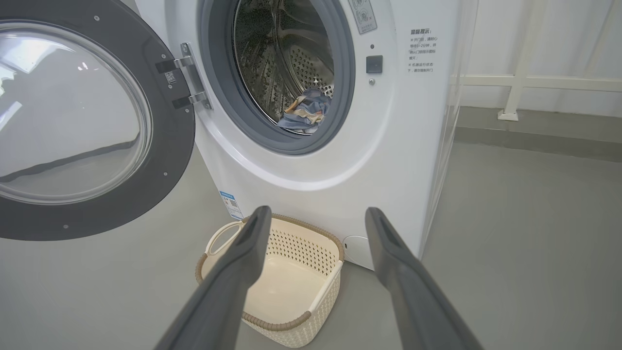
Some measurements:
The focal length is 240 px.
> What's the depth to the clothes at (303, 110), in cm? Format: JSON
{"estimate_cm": 53.0}
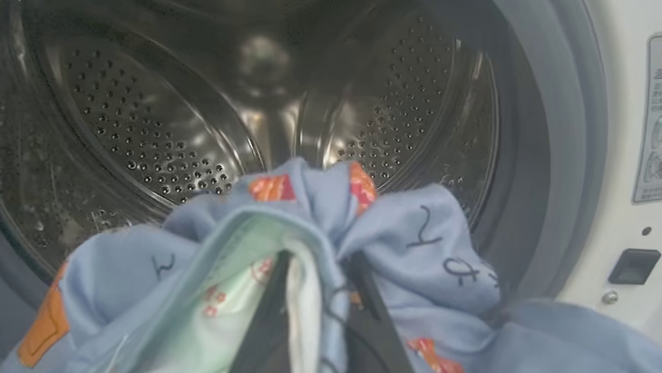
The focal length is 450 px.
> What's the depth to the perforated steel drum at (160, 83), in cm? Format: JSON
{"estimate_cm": 45.7}
